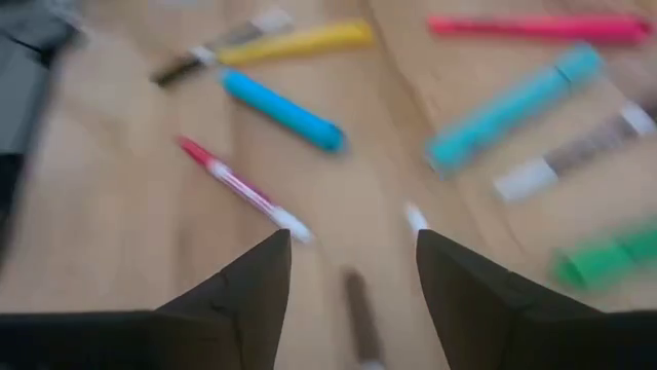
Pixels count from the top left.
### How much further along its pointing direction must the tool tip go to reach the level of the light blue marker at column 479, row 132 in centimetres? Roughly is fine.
9 cm.

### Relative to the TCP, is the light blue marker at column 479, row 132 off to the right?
Yes.

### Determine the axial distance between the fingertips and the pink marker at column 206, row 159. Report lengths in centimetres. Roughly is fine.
13 cm.

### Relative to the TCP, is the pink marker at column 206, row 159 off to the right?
No.

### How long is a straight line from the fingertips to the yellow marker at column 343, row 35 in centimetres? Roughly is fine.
21 cm.

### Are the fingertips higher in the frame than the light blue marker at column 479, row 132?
No.

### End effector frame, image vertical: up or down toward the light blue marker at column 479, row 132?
Up.

